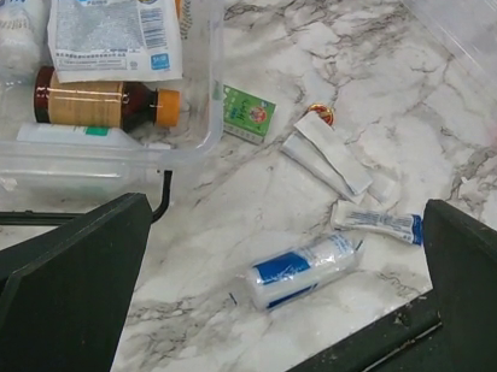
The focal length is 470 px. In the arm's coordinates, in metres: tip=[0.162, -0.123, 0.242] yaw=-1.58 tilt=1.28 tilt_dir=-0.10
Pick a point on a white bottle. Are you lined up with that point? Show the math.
White bottle: pixel (13, 30)
Going straight down, the gripper lands at: (206, 290)
Offset right in the picture ≈ -0.148 m
Offset up in the picture ≈ 0.158 m
Picture right, in the arm's axes = (cos(yaw), sin(yaw)) = (cos(-1.58), sin(-1.58)) = (-0.009, -1.000)
Picture up, in the arm's axes = (-sin(yaw), cos(yaw)) = (1.000, -0.009)
Move = offset right × picture right + offset up × picture up = -0.148 × (-0.009, -1.000) + 0.158 × (1.000, -0.009) = (0.159, 0.147) m
New position = tip + move = (0.162, -0.123) + (0.159, 0.147) = (0.321, 0.024) m
Length of the move = √(0.159² + 0.147²) = 0.217 m
Lined up (within 0.02 m)? 0.217 ≥ 0.02, so no
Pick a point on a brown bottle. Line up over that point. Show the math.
Brown bottle: pixel (93, 105)
Going straight down, the gripper lands at: (206, 290)
Offset right in the picture ≈ -0.094 m
Offset up in the picture ≈ 0.120 m
Picture right, in the arm's axes = (cos(yaw), sin(yaw)) = (cos(-1.58), sin(-1.58)) = (-0.009, -1.000)
Picture up, in the arm's axes = (-sin(yaw), cos(yaw)) = (1.000, -0.009)
Move = offset right × picture right + offset up × picture up = -0.094 × (-0.009, -1.000) + 0.120 × (1.000, -0.009) = (0.121, 0.093) m
New position = tip + move = (0.162, -0.123) + (0.121, 0.093) = (0.283, -0.030) m
Length of the move = √(0.121² + 0.093²) = 0.153 m
Lined up before moving (within 0.02 m)? 0.153 ≥ 0.02, so no
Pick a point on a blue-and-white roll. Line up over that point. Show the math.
Blue-and-white roll: pixel (299, 270)
Going straight down, the gripper lands at: (206, 290)
Offset right in the picture ≈ 0.064 m
Offset up in the picture ≈ 0.013 m
Picture right, in the arm's axes = (cos(yaw), sin(yaw)) = (cos(-1.58), sin(-1.58)) = (-0.009, -1.000)
Picture up, in the arm's axes = (-sin(yaw), cos(yaw)) = (1.000, -0.009)
Move = offset right × picture right + offset up × picture up = 0.064 × (-0.009, -1.000) + 0.013 × (1.000, -0.009) = (0.012, -0.064) m
New position = tip + move = (0.162, -0.123) + (0.012, -0.064) = (0.174, -0.187) m
Length of the move = √(0.012² + (-0.064)²) = 0.065 m
Lined up before moving (within 0.02 m)? 0.065 ≥ 0.02, so no
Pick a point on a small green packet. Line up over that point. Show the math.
Small green packet: pixel (249, 114)
Going straight down, the gripper lands at: (206, 290)
Offset right in the picture ≈ 0.023 m
Offset up in the picture ≈ 0.139 m
Picture right, in the arm's axes = (cos(yaw), sin(yaw)) = (cos(-1.58), sin(-1.58)) = (-0.009, -1.000)
Picture up, in the arm's axes = (-sin(yaw), cos(yaw)) = (1.000, -0.009)
Move = offset right × picture right + offset up × picture up = 0.023 × (-0.009, -1.000) + 0.139 × (1.000, -0.009) = (0.139, -0.024) m
New position = tip + move = (0.162, -0.123) + (0.139, -0.024) = (0.301, -0.147) m
Length of the move = √(0.139² + (-0.024)²) = 0.141 m
Lined up before moving (within 0.02 m)? 0.141 ≥ 0.02, so no
